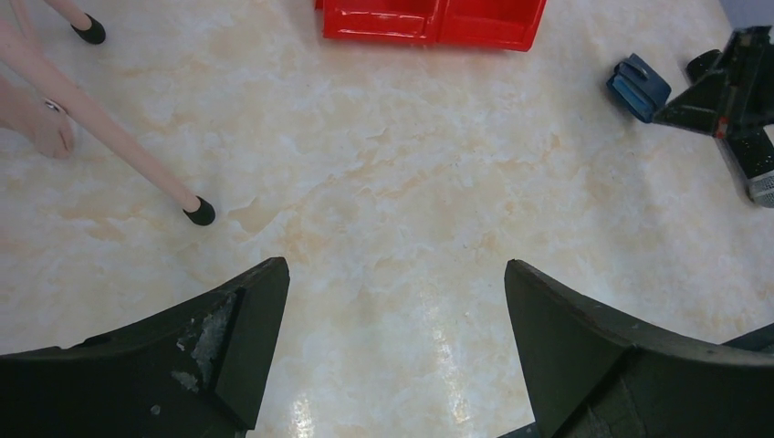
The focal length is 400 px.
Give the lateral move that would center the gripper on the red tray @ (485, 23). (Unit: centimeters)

About 9.8 cm right.

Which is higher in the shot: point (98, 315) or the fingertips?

The fingertips are higher in the shot.

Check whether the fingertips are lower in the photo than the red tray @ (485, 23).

Yes.

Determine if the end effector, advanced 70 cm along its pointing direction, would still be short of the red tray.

No

